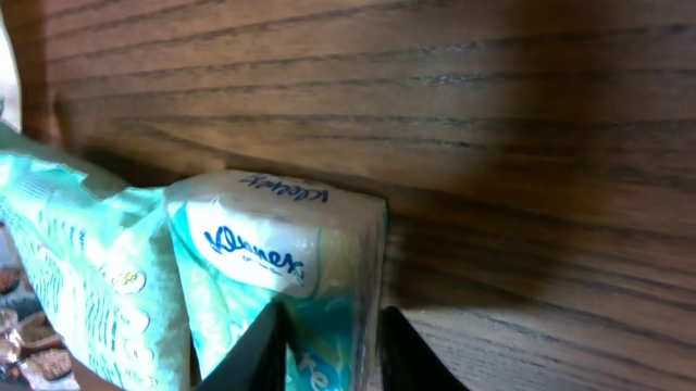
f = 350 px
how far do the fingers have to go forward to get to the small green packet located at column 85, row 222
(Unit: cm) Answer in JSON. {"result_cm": 1.1}
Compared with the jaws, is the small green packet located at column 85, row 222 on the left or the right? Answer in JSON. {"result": "left"}
